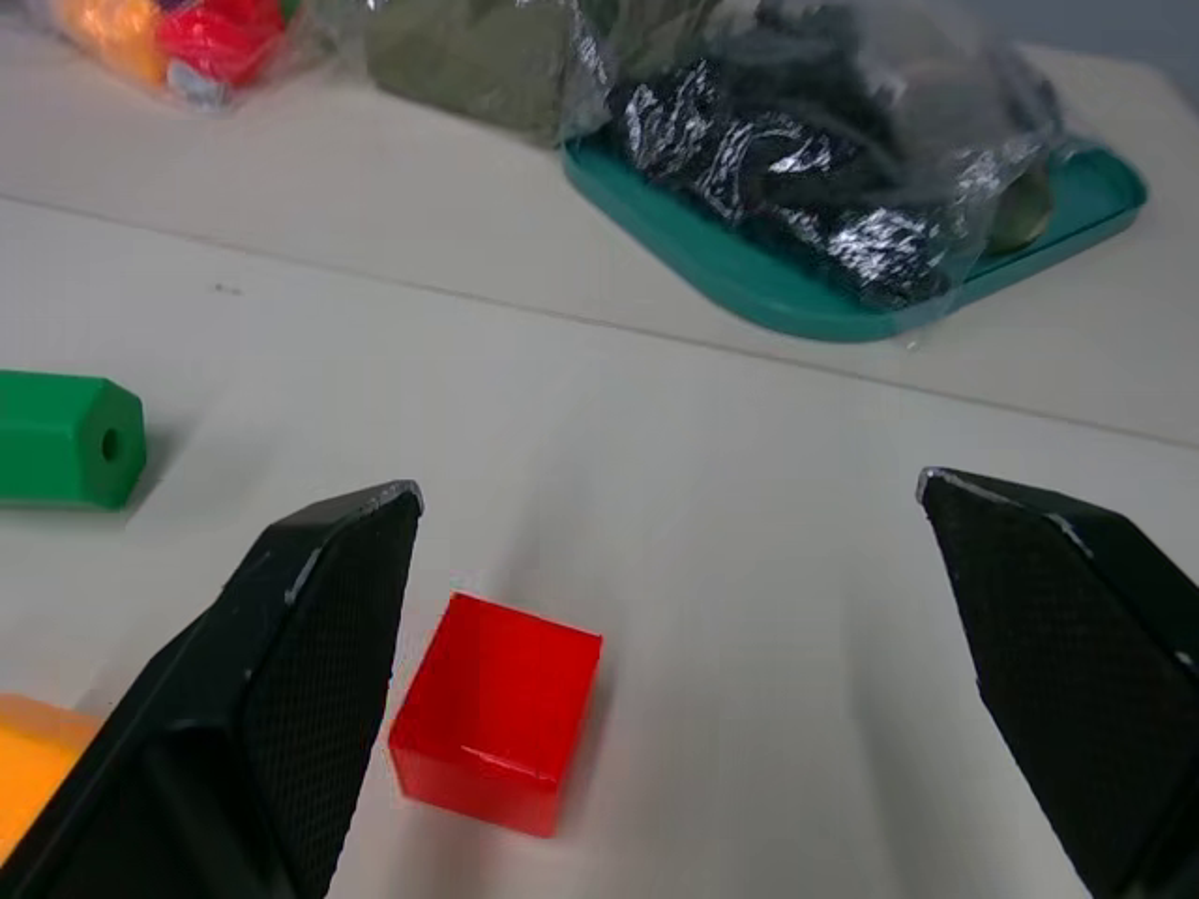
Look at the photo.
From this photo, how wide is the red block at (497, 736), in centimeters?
About 2.9 cm, judging by the image.
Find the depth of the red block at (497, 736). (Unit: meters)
I'd say 0.117 m.
